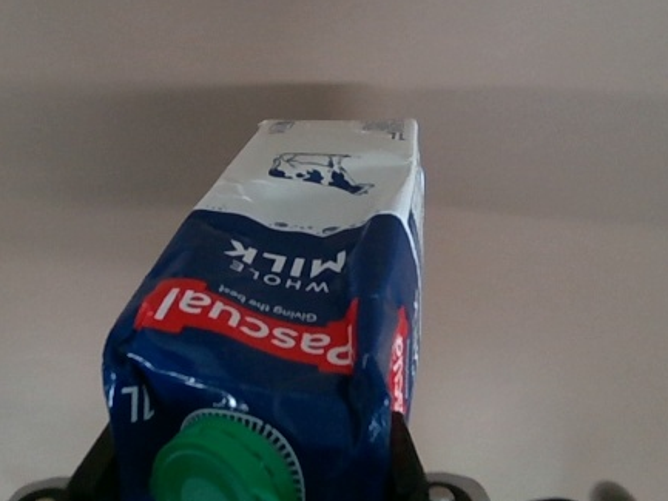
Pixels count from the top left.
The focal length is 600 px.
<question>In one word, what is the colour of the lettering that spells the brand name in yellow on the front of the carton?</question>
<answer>White</answer>
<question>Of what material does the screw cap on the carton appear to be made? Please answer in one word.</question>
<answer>Plastic</answer>
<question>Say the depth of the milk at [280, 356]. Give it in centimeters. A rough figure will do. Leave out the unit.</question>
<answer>12</answer>
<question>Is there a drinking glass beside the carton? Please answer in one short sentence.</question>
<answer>No, there is no drinking glass beside the carton.</answer>
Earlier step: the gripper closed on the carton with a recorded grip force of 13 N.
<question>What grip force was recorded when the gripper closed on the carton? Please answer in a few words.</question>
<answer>A force of 13 N</answer>
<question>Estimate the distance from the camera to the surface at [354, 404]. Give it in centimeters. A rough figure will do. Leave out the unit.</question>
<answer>12</answer>
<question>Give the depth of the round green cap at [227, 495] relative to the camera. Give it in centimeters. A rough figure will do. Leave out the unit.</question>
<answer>11</answer>
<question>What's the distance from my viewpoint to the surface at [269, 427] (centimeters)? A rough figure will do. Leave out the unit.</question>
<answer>12</answer>
